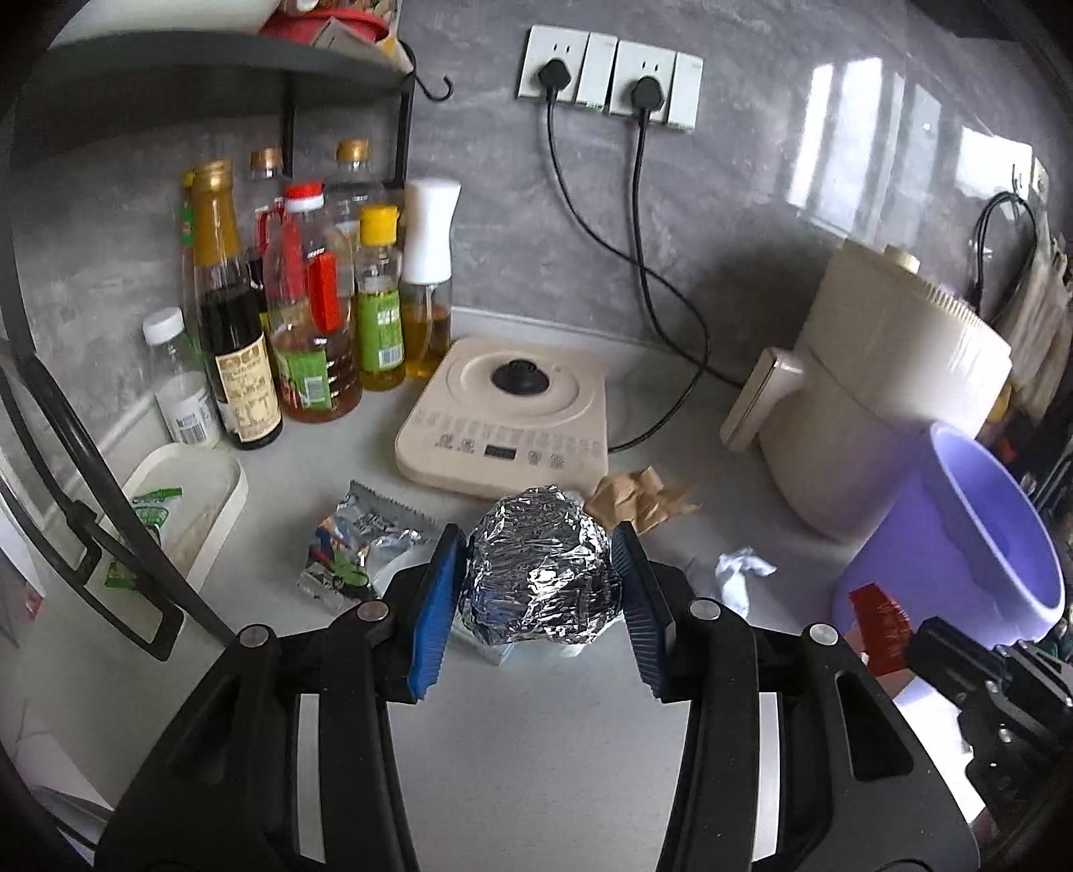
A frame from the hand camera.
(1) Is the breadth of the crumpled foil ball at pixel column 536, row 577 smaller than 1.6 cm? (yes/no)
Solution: No
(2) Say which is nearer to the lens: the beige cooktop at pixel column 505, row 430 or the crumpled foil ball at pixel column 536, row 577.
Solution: The crumpled foil ball
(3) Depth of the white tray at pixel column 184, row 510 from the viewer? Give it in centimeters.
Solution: ~22.8 cm
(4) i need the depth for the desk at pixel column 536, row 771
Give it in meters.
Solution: ~0.167 m
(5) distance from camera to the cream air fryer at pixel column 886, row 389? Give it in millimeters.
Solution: ~237 mm
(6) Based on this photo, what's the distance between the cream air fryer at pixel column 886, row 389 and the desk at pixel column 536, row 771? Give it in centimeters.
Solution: ~35.8 cm
